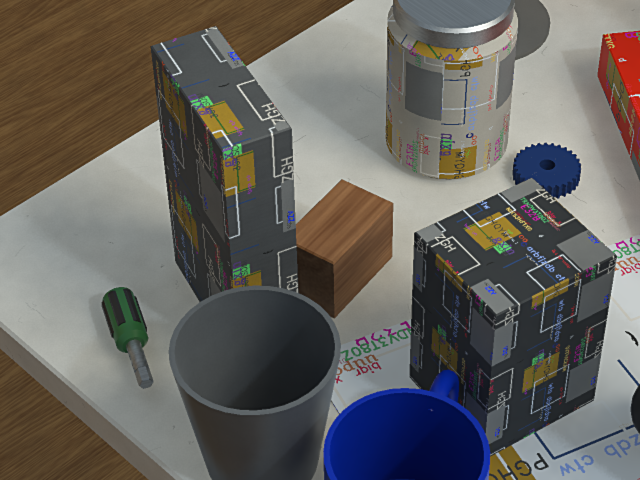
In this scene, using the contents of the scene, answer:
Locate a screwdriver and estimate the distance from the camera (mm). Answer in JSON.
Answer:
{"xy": [128, 330], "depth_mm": 918}

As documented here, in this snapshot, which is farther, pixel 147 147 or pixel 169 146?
pixel 147 147

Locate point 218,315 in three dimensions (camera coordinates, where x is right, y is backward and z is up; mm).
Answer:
(-53, -844, -40)

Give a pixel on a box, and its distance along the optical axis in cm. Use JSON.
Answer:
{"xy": [511, 310], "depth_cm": 79.3}

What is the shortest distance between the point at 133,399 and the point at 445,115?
26.1 centimetres

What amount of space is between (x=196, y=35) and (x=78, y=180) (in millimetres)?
203

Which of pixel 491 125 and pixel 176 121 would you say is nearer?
pixel 176 121

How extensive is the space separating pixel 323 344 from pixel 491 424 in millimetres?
101

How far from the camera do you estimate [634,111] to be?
102.2 cm

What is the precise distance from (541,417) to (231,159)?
0.740 ft

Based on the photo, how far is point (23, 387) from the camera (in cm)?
209.1

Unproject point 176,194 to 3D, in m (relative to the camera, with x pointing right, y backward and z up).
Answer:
(-0.083, -0.923, 0.026)

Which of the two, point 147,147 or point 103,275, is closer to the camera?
point 103,275

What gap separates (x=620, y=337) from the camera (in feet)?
3.060

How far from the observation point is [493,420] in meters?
0.850

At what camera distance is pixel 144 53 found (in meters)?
2.587

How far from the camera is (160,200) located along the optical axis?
1.024m

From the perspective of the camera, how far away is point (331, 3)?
267.4 centimetres

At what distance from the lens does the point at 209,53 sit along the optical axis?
860 millimetres
